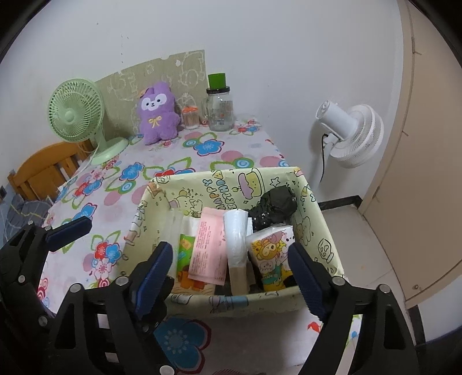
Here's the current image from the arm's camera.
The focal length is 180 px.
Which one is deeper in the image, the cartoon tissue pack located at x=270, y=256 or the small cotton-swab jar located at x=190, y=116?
small cotton-swab jar
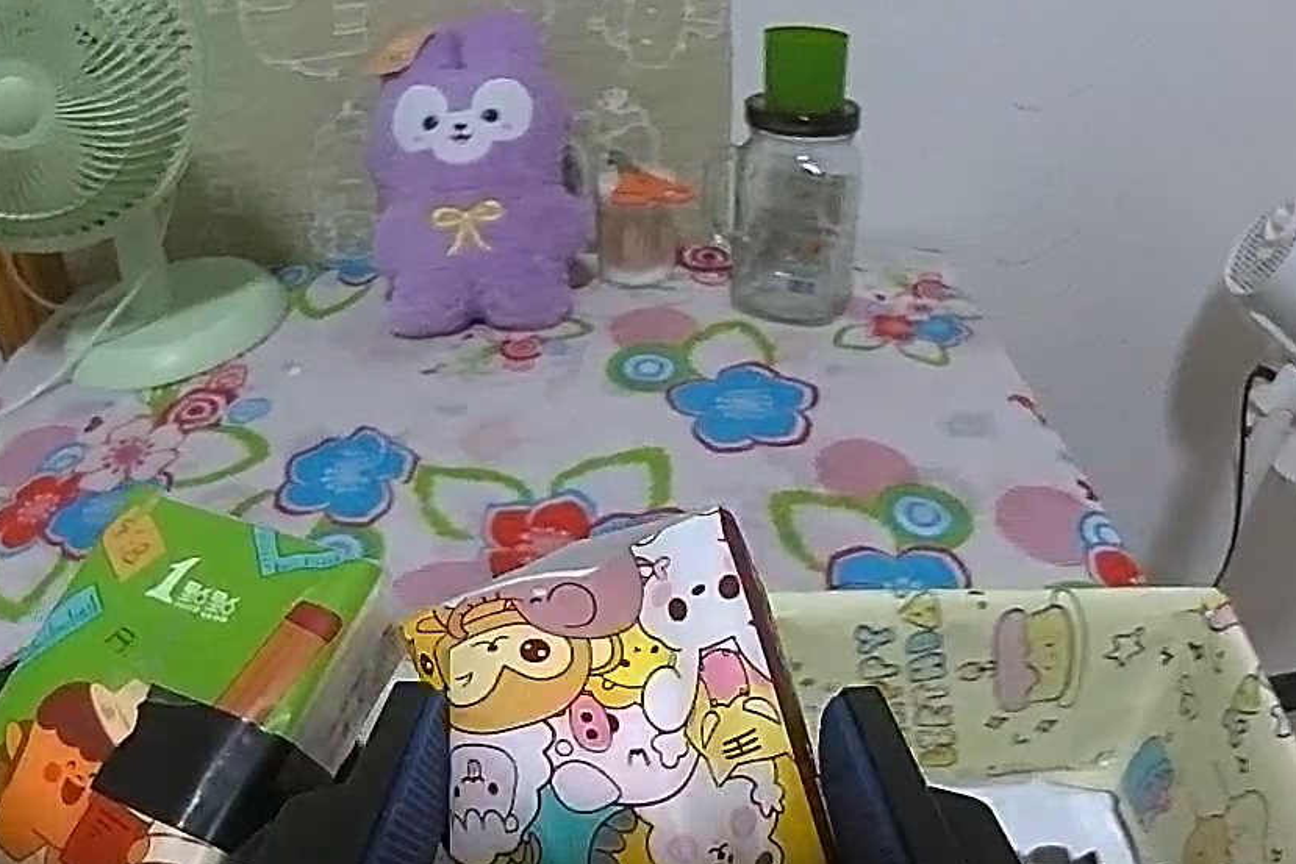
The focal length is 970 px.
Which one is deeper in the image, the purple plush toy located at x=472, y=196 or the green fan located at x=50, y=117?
purple plush toy
